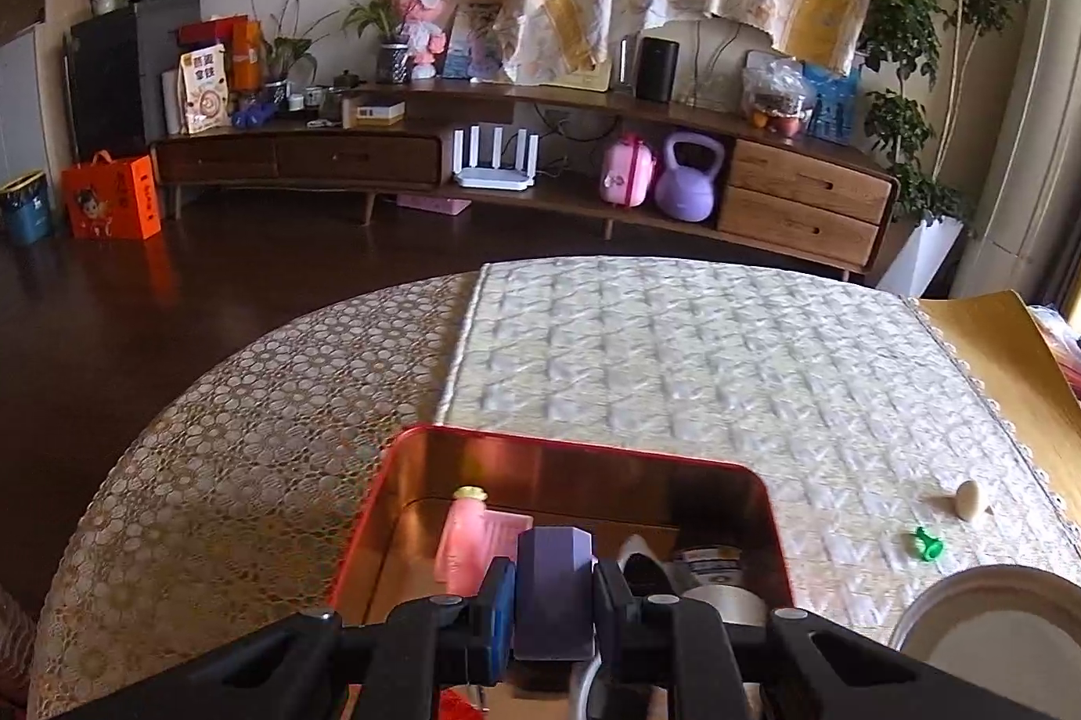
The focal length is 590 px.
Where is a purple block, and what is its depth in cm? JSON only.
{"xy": [554, 592], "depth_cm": 14.3}
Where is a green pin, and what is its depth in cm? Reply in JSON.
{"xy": [925, 541], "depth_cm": 32.2}
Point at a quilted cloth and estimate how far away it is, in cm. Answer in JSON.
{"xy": [715, 365], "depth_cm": 45.9}
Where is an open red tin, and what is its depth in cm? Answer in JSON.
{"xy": [583, 451], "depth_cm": 27.9}
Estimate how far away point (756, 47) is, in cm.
148.6
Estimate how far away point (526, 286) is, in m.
0.521
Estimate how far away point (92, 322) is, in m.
1.290
